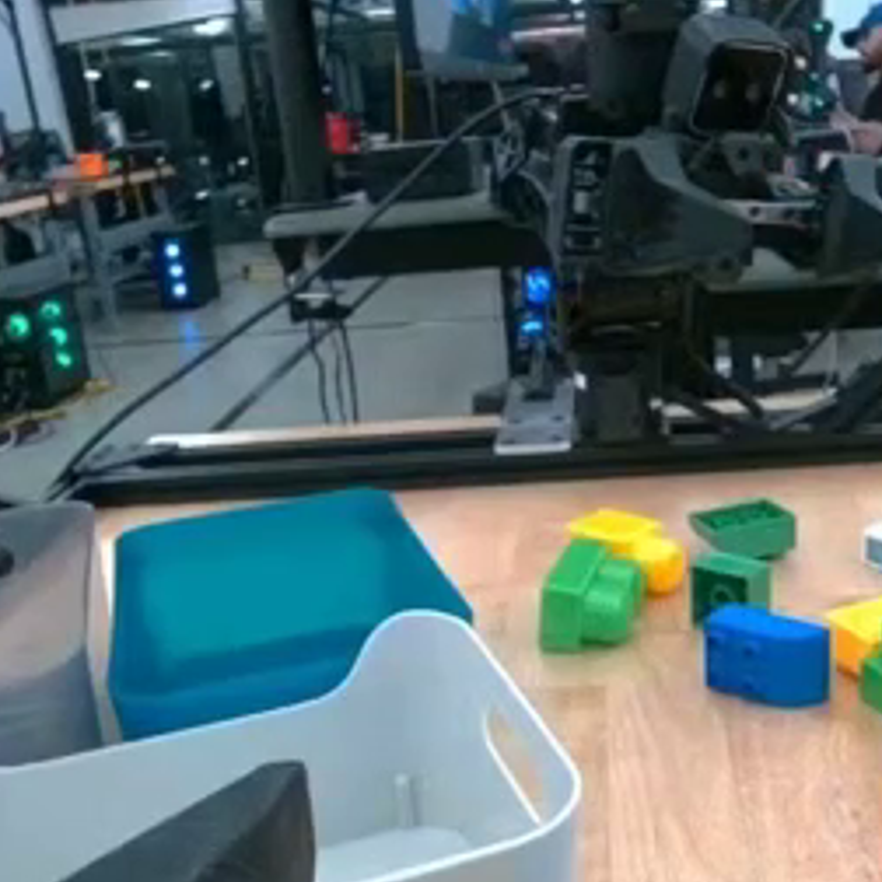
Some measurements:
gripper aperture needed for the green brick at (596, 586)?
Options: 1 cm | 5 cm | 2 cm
5 cm
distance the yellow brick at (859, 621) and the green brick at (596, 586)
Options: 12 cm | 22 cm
12 cm
